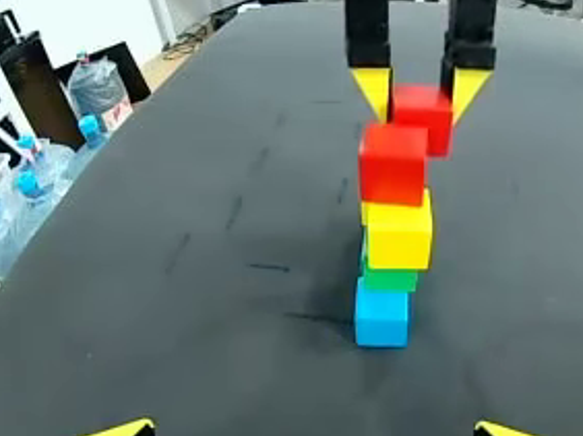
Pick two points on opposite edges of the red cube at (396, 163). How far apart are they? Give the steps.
Physical span ~ 2.9 cm
Edge pixels: (359, 162), (423, 165)
Apparent span = sqrt((423 - 359)**2 + (165 - 162)**2) = 64 px
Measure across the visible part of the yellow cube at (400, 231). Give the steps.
Physical span ~ 3.2 cm
Edge pixels: (367, 236), (433, 228)
Apparent span = sqrt((433 - 367)**2 + (236 - 228)**2) = 66 px
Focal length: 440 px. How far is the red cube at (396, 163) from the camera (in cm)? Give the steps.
Distance from the camera = focal length * physical span / apparent span = 440 * 2.9 / 64 = 19.9 cm
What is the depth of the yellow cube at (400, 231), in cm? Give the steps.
Distance from the camera = focal length * physical span / apparent span = 440 * 3.2 / 66 = 21.3 cm
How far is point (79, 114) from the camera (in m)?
1.81
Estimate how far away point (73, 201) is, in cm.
40.3
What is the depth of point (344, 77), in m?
0.49
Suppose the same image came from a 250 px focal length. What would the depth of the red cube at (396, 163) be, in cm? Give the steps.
Distance from the camera = focal length * physical span / apparent span = 250 * 2.9 / 64 = 11.3 cm
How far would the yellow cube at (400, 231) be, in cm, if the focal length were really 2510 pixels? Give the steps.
Distance from the camera = focal length * physical span / apparent span = 2510 * 3.2 / 66 = 121.7 cm
